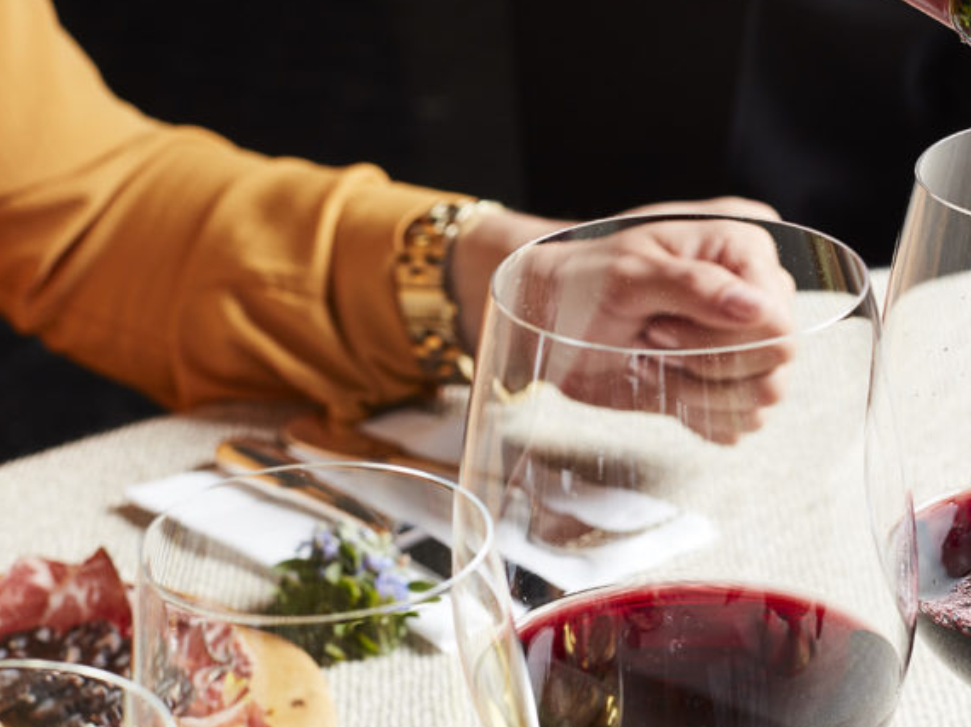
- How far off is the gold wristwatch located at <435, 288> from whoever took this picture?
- 90.6cm
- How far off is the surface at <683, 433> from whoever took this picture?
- 53.5cm
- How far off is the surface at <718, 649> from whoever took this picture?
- 55.2cm
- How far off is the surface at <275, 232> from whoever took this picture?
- 95.2cm
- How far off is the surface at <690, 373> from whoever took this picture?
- 53.1cm
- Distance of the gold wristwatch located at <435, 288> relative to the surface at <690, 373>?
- 39.0cm
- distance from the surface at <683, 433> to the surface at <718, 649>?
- 4.7cm
